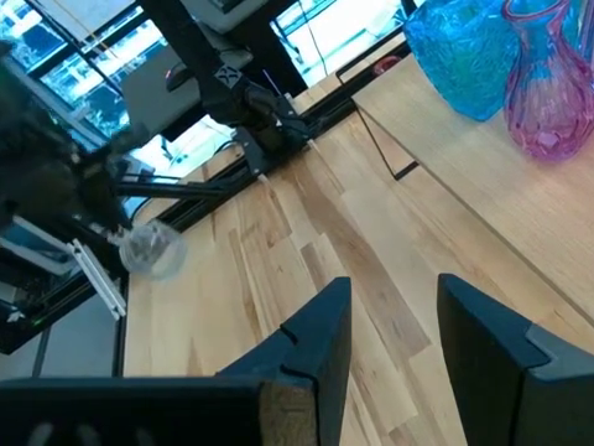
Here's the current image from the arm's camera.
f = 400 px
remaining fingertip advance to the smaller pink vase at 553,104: 16.7 cm
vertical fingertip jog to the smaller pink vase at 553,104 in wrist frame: 3.7 cm up
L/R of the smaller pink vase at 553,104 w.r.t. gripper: right
